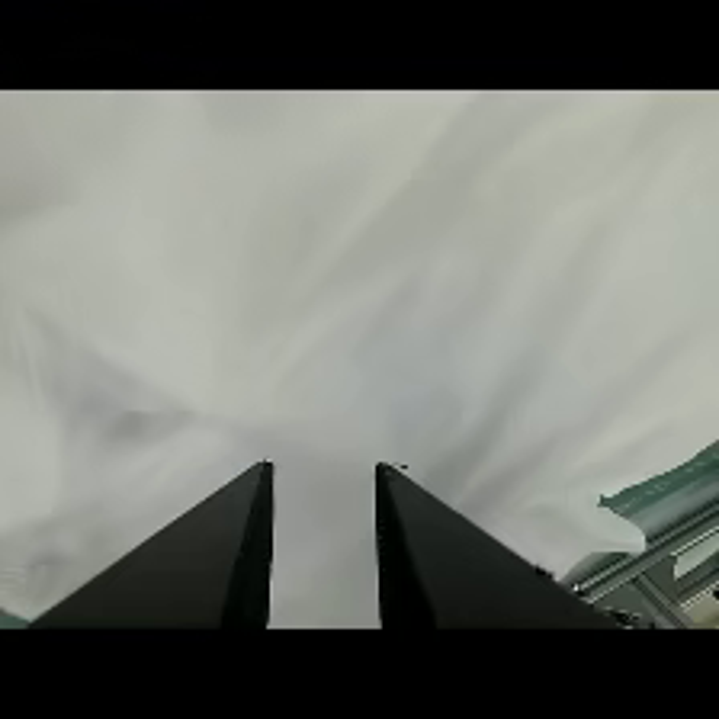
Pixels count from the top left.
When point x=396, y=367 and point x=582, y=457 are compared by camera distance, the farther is point x=582, y=457.
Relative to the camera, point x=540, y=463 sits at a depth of 15 inches.
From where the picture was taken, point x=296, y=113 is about 7 inches away.
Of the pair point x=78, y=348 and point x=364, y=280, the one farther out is point x=364, y=280.
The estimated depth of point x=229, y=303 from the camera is 8 inches.
